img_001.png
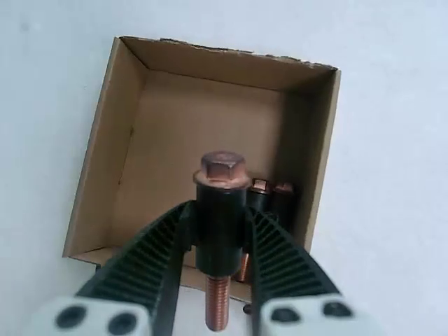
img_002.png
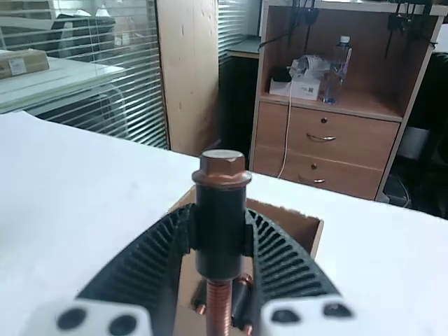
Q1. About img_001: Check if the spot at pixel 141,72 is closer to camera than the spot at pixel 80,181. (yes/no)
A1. no

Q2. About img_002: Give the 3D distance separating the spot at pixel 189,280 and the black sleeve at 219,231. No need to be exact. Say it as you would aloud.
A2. two hundred thirty-four millimetres

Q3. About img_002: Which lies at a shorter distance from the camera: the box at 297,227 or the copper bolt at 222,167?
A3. the copper bolt

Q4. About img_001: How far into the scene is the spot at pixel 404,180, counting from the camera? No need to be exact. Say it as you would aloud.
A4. two hundred forty millimetres

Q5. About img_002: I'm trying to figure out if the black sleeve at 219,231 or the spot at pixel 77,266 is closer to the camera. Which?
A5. the black sleeve at 219,231

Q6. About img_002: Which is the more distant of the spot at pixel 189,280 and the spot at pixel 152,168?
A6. the spot at pixel 152,168

